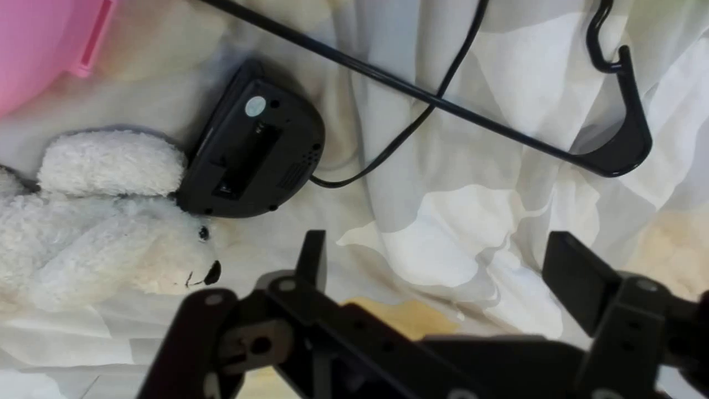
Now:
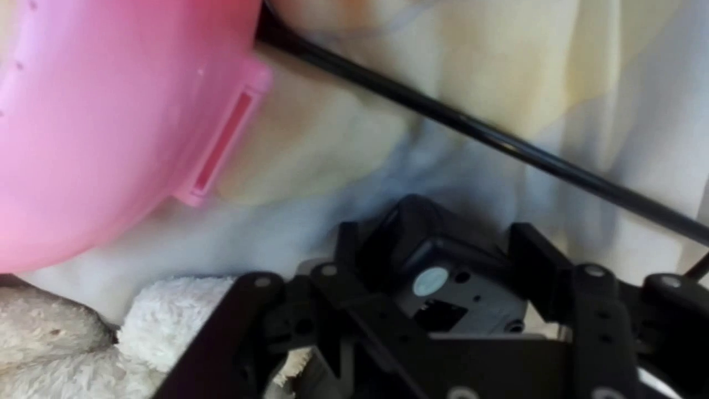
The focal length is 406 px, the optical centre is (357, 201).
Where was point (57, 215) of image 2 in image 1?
out of view
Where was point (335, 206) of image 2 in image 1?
[188, 81]
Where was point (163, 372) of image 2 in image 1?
[78, 194]
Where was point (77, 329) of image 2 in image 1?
[3, 178]
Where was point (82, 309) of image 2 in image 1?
[3, 169]
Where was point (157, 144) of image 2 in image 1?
[52, 30]
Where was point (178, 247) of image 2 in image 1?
[76, 112]
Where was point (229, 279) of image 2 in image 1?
[118, 135]
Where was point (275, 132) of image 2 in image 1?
[135, 27]
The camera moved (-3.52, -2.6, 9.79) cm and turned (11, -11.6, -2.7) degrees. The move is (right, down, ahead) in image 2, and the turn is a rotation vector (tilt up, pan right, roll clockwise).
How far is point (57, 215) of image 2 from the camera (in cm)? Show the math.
In image 1: out of view, so can't triangulate
Depth by eye ≈ 11.2 cm
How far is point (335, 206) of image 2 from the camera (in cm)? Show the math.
In image 1: (188, 81)
Lens distortion: small
With the camera's turn undone = (188, 81) rotated by (-11, 11.6, 2.7) degrees = (286, 162)
Disparity in x = 286 − 335 = -49 px
Pixels from centre = 286 − 357 = -71 px
Depth = (focal length × move right − pixels from centre × move ahead) ÷ disparity = (406 × (-3.52) − (-71) × 9.79) ÷ (-49) = (-1429.12 − (-695.09)) ÷ (-49) = -734.03 ÷ (-49) = 15.0 cm
